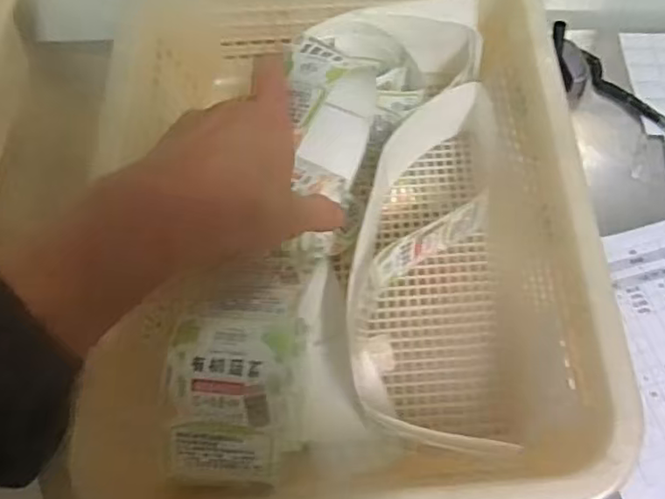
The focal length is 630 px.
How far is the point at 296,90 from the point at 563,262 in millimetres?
180

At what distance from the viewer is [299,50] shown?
0.385 meters

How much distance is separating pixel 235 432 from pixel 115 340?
0.081m

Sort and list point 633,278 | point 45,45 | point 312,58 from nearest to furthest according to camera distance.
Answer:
point 312,58, point 633,278, point 45,45

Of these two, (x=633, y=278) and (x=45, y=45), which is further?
(x=45, y=45)

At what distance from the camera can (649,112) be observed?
0.482 metres

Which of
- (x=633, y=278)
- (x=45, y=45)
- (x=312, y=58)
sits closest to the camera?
(x=312, y=58)

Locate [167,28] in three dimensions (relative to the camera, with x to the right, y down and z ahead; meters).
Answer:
(-0.106, -0.147, 0.436)

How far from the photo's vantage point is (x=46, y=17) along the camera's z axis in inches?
23.36

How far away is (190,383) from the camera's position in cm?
29.0

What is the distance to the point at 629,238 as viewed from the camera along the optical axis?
0.433 meters

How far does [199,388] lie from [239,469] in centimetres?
4.5

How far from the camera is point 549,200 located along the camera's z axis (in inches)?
13.37

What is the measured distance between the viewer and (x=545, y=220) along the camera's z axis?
0.340 meters

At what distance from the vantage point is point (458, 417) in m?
0.364

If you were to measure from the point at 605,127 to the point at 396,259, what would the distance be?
233 millimetres

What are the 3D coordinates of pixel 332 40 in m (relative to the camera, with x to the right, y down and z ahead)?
(0.003, -0.142, 0.431)

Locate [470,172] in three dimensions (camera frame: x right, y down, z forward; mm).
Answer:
(100, -55, 439)

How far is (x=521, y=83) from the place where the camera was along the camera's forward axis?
14.95 inches

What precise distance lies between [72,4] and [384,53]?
330 mm

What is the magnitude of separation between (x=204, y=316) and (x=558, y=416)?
18.1 centimetres
